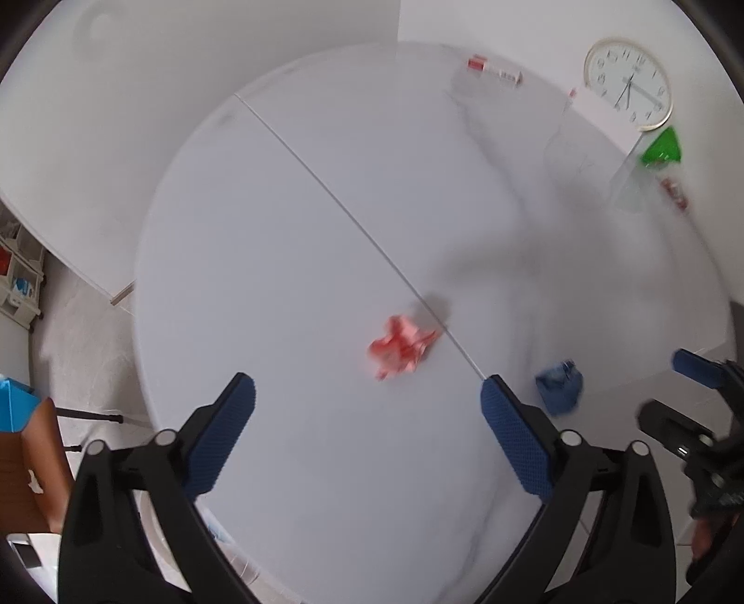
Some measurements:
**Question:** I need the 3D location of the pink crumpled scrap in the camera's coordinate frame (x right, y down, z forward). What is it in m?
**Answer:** [0.024, 0.031, 0.195]

